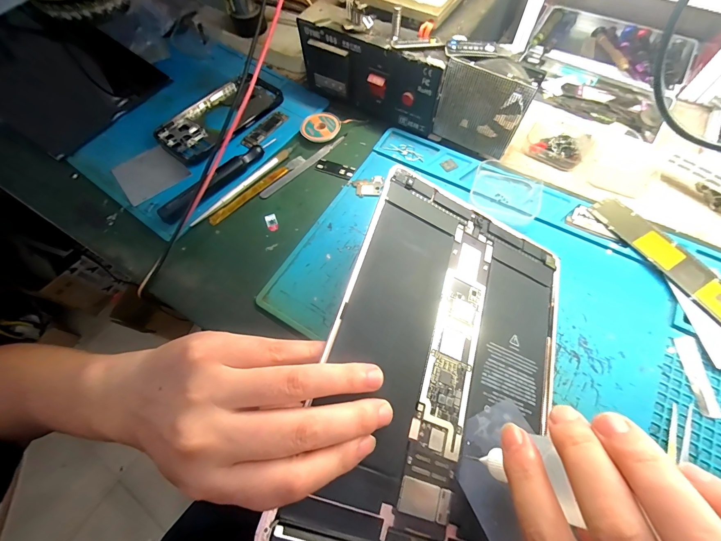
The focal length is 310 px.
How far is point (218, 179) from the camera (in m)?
0.32
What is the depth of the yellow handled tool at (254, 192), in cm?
33.2
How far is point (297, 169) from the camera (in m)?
0.34
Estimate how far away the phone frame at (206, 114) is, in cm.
37.5
